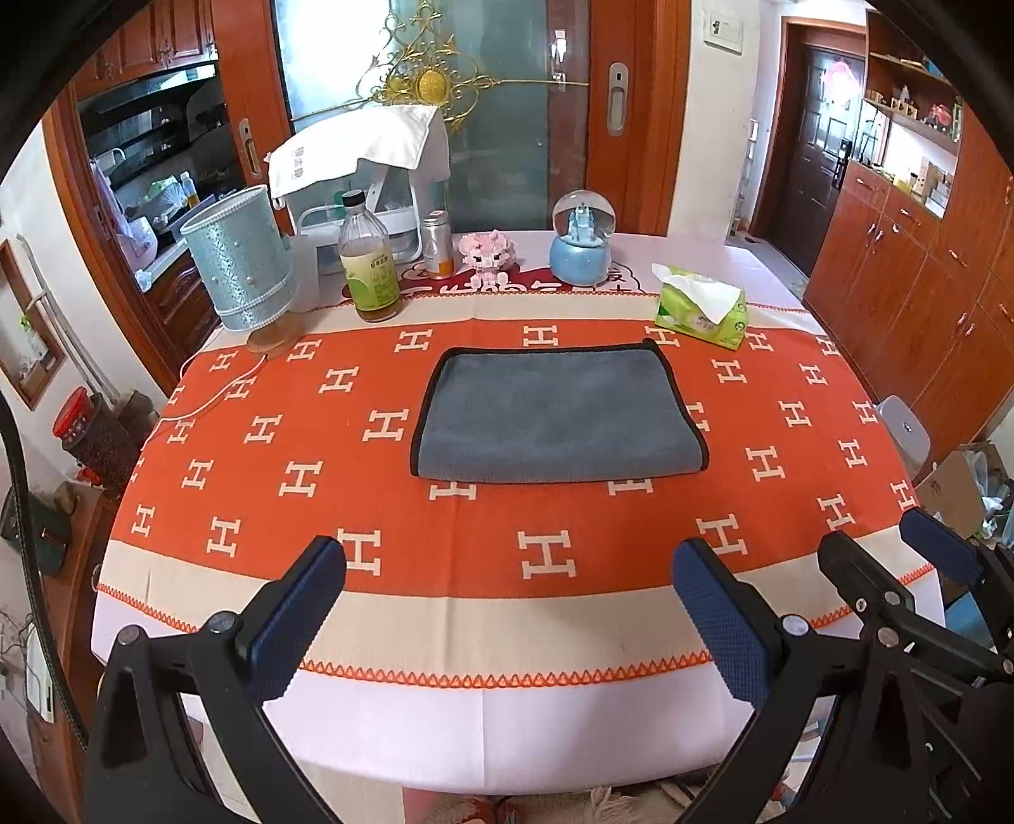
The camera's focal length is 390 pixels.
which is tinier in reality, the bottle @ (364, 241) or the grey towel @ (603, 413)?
The bottle
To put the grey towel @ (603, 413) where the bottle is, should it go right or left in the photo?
Left
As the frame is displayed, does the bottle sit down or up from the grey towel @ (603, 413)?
Up
